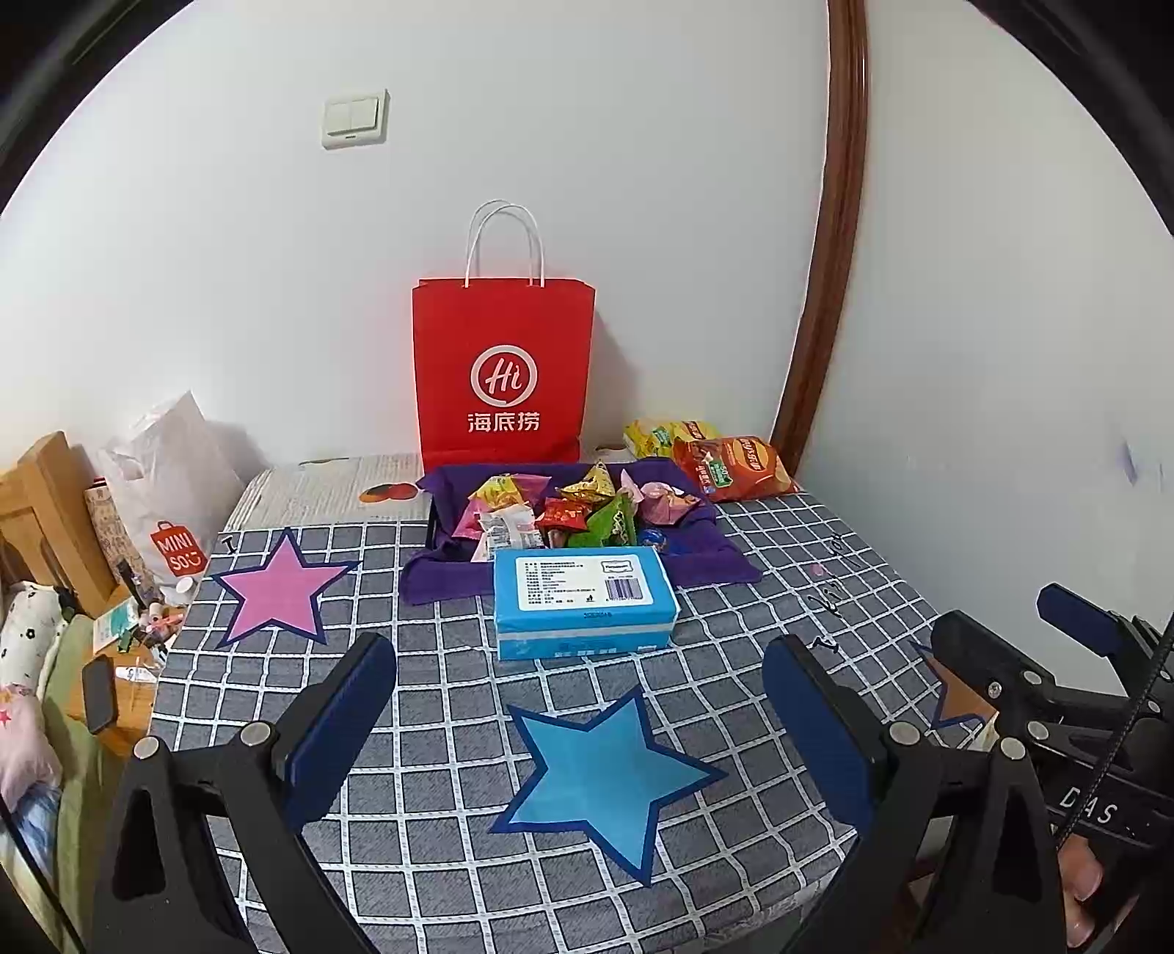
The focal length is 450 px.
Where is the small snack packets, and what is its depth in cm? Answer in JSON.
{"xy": [558, 514], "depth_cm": 49.0}
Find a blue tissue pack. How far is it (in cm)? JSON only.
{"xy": [584, 602], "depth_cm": 37.1}
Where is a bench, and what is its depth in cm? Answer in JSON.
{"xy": [441, 734], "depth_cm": 30.7}
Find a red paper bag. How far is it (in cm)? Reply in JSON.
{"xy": [503, 375], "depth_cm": 55.2}
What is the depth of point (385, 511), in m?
0.55
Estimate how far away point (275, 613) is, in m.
0.38
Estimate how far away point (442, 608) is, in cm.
42.2
